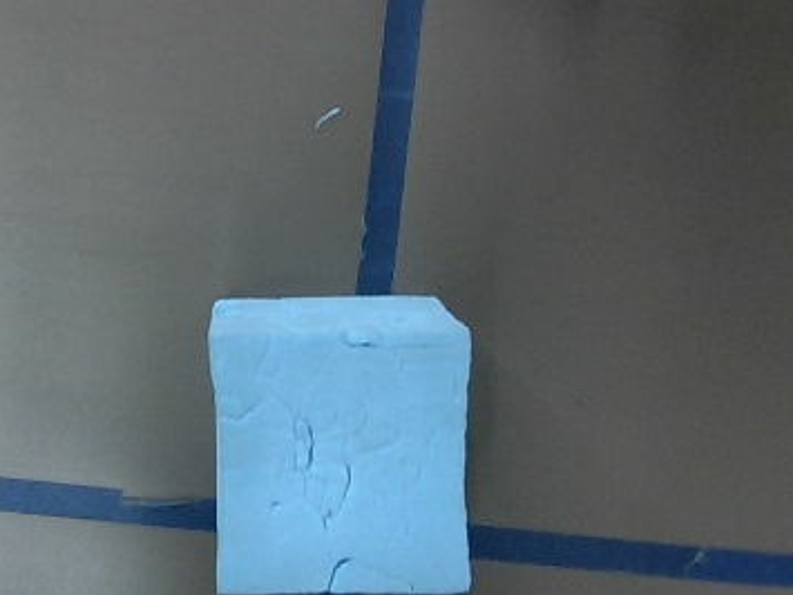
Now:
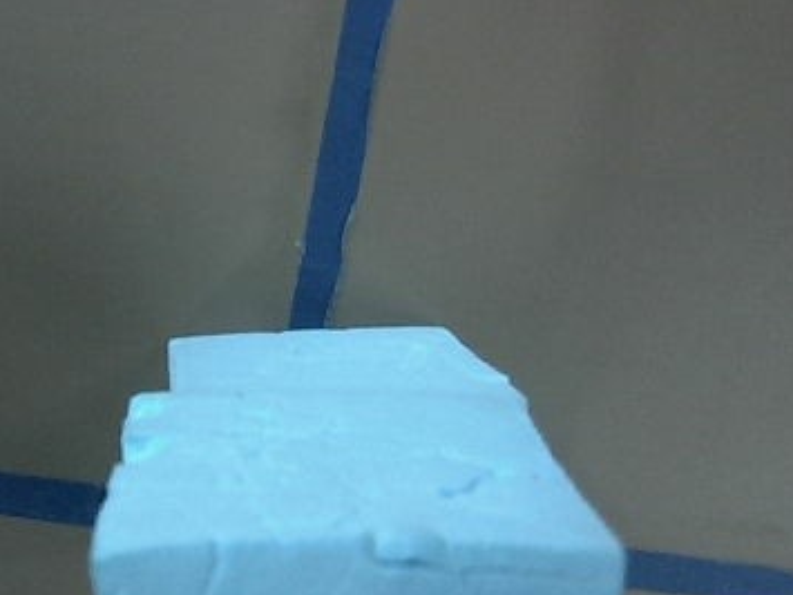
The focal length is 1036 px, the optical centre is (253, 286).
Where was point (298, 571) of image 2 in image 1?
moved
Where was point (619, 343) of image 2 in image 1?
out of view
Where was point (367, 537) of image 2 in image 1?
moved
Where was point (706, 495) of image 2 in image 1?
out of view
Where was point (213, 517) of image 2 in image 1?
moved
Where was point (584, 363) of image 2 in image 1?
out of view
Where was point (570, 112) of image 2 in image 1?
out of view
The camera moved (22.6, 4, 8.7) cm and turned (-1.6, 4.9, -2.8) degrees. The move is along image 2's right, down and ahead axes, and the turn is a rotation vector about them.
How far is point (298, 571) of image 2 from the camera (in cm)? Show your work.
Match in image 1: it moved, so can't triangulate
Estimated depth ≈ 11.5 cm
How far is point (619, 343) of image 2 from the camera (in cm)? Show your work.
Match in image 1: out of view, so can't triangulate
Estimated depth ≈ 23.2 cm
